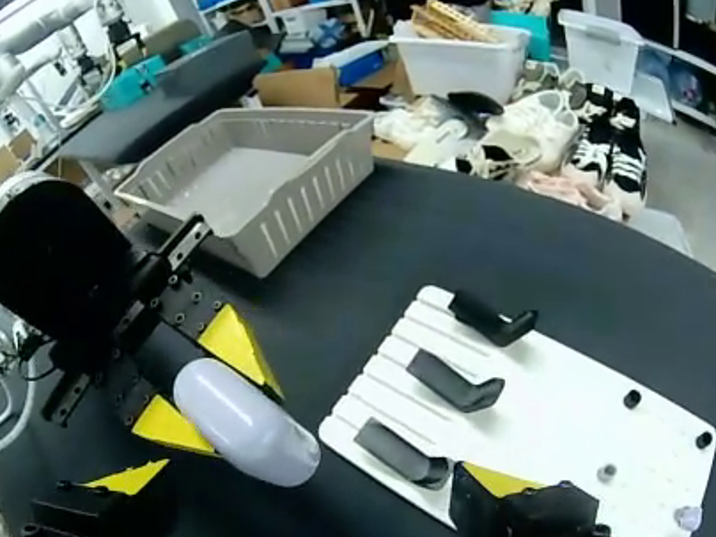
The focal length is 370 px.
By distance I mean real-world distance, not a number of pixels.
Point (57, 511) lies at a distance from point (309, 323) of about 0.294 m.
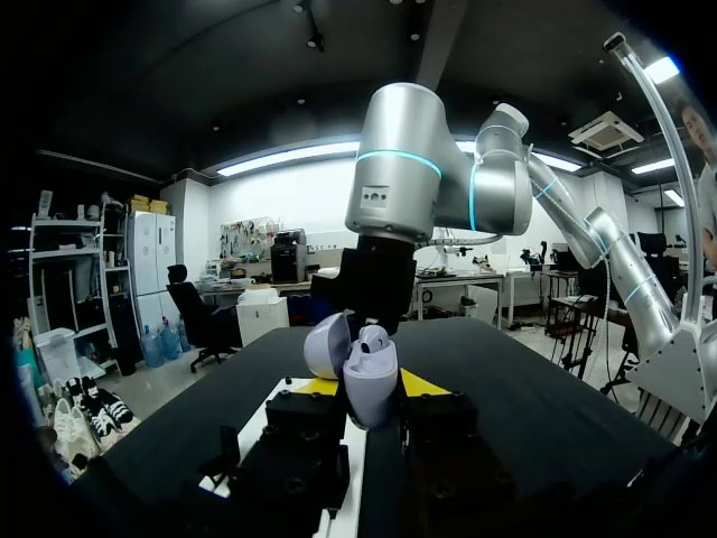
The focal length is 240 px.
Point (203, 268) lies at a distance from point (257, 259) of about 1.053 m.
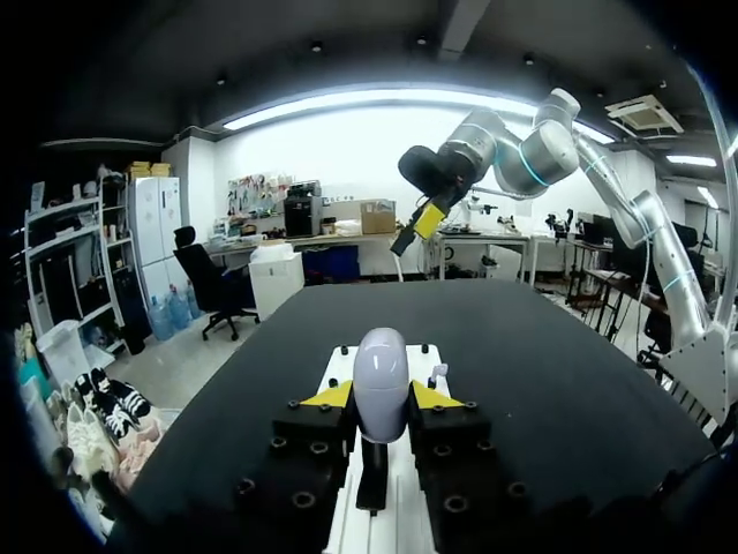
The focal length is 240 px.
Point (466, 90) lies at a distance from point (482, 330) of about 3.036 m.
